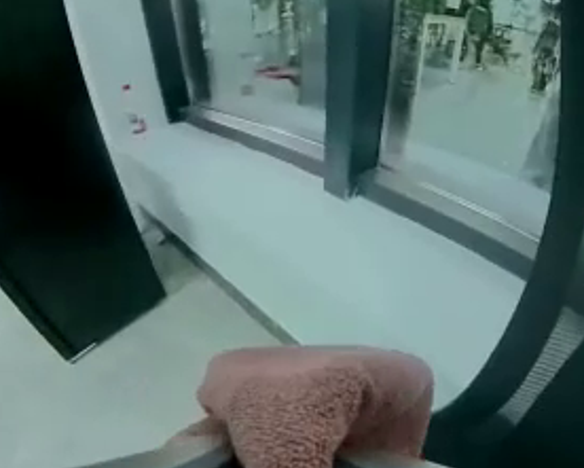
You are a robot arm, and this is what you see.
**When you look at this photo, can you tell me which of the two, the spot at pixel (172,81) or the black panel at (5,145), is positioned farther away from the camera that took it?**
spot at pixel (172,81)

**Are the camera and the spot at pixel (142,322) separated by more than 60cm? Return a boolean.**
True

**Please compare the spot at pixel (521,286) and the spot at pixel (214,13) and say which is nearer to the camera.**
spot at pixel (521,286)

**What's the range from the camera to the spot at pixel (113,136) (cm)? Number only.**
115.9

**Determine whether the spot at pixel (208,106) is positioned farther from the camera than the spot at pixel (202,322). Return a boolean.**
True

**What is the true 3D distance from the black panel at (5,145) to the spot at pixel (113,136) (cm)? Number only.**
66.2

